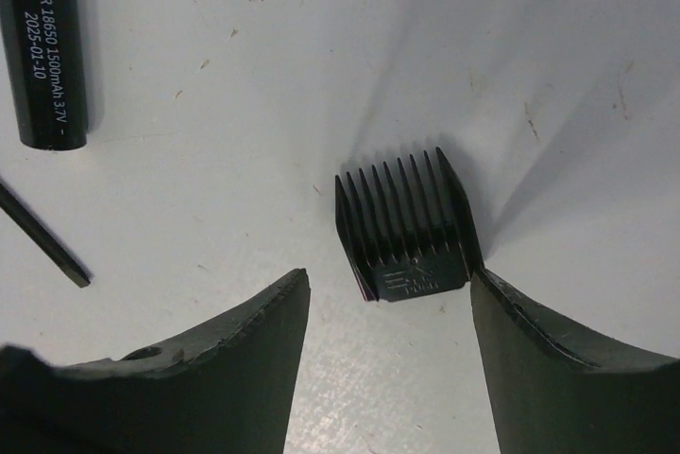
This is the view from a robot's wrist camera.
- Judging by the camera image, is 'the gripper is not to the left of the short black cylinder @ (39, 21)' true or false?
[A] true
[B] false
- [A]
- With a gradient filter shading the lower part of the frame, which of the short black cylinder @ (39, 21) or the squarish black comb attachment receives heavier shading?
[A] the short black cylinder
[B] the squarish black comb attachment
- [B]
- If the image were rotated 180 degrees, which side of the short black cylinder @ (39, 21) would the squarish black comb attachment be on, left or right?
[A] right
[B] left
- [B]
